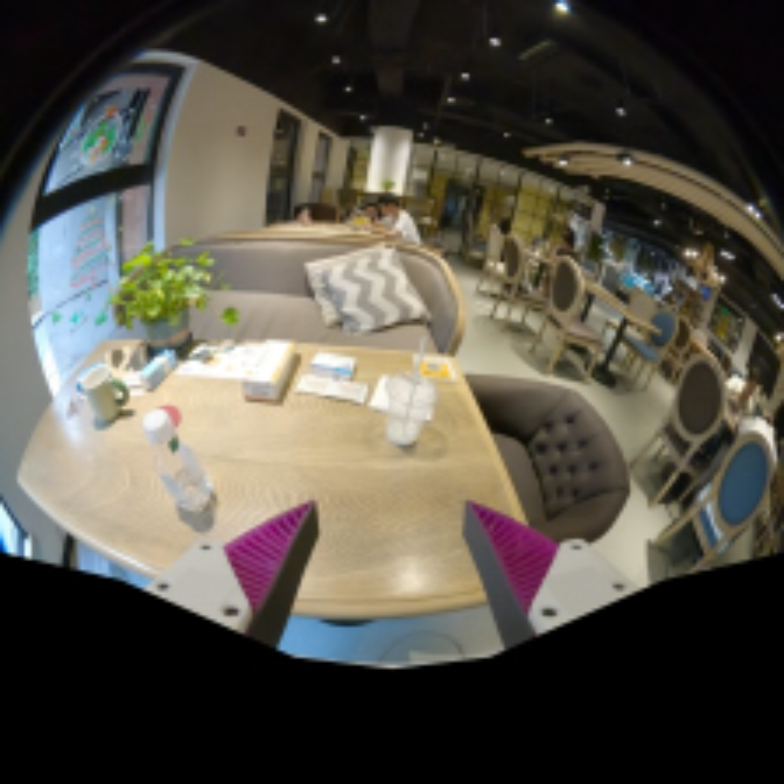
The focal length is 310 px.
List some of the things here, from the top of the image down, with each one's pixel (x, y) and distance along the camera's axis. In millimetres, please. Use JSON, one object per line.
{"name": "dark tufted armchair", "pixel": [320, 211], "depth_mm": 3414}
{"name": "green potted plant", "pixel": [596, 250], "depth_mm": 4783}
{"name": "chevron patterned pillow", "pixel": [316, 267], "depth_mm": 1419}
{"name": "gray sofa", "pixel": [264, 271], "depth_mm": 1455}
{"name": "chevron patterned pillow", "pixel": [376, 292], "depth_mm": 1332}
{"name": "clear plastic cup", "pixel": [411, 397], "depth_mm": 488}
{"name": "dark tufted armchair", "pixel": [565, 463], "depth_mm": 797}
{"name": "clear plastic bottle", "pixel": [176, 463], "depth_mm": 305}

